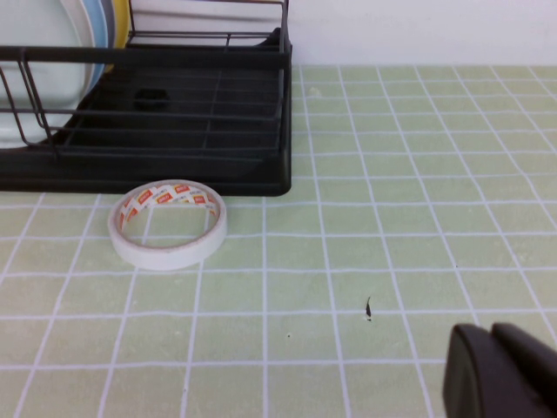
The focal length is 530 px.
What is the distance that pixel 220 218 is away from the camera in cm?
39.7

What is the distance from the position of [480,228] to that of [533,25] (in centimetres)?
33.9

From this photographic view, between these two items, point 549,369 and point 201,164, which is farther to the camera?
point 201,164

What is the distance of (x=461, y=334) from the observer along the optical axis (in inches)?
4.31

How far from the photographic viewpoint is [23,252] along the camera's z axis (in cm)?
38.3

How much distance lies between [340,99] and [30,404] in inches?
16.26

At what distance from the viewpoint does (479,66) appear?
626 millimetres

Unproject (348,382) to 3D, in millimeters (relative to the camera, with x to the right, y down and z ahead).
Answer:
(42, 94, 309)

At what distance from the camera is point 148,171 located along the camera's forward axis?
437 mm

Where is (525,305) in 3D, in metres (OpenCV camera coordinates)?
(0.165, 0.056, 0.354)

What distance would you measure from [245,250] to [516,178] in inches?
9.82

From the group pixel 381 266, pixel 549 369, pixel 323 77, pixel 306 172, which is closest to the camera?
pixel 549 369

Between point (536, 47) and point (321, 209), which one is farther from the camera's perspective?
point (536, 47)

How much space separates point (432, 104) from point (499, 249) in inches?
8.74

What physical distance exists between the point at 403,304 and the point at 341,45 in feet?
1.270

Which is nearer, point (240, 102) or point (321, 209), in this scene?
point (321, 209)

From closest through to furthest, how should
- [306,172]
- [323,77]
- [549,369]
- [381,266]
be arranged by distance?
[549,369]
[381,266]
[306,172]
[323,77]

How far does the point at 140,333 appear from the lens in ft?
1.094

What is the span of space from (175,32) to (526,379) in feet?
2.051

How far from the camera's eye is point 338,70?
2.039 ft

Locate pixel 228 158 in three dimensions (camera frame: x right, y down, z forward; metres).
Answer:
(-0.040, -0.052, 0.435)

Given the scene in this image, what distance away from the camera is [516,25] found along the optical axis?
61.7 centimetres

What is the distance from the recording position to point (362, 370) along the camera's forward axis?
0.314 metres
